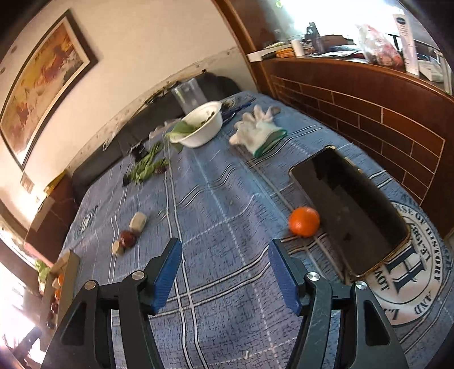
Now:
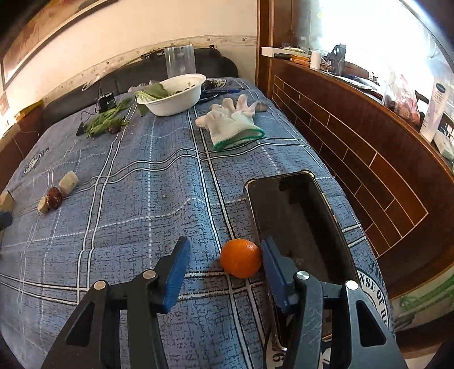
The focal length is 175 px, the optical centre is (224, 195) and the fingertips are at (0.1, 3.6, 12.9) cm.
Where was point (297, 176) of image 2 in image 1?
[323, 153]
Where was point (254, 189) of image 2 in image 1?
[296, 172]
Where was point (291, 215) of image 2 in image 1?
[329, 182]
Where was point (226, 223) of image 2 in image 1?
[286, 204]
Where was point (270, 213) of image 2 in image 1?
[314, 185]
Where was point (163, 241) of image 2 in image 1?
[244, 232]
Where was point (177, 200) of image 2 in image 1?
[243, 201]
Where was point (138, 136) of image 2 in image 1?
[186, 168]
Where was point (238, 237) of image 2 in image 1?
[297, 208]
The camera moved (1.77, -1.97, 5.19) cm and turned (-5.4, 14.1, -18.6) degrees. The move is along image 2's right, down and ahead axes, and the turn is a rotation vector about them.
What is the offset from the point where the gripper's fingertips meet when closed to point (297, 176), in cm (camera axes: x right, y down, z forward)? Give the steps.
Same point in image 1: (323, 153)
Lens distortion: too large to triangulate
Depth by eye ≈ 17.0 cm
Right of the camera ≈ 7.6 cm
Down from the camera ≈ -2.0 cm
From the fingertips = (right, down, depth) - fingertips = (7.6, -2.0, 17.0) - (0.1, 3.6, 12.9) = (7.5, -5.6, 4.1) cm
Is that point where the fingertips would close? no
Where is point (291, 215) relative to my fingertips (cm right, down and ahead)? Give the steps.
Same point in image 1: (329, 182)
Lens distortion: too large to triangulate
Depth by eye ≈ 14.4 cm
Right of the camera ≈ 5.9 cm
Down from the camera ≈ 1.7 cm
From the fingertips = (right, down, depth) - fingertips = (5.9, 1.7, 14.4) - (0.1, 3.6, 12.9) = (5.8, -1.9, 1.5) cm
Is that point where the fingertips would close? no
